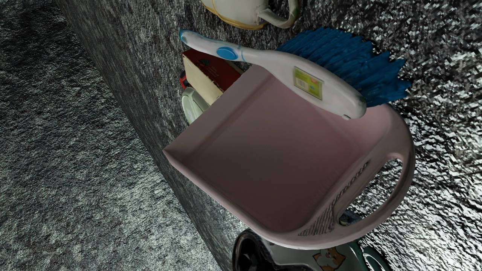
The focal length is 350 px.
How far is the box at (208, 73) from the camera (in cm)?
68.6
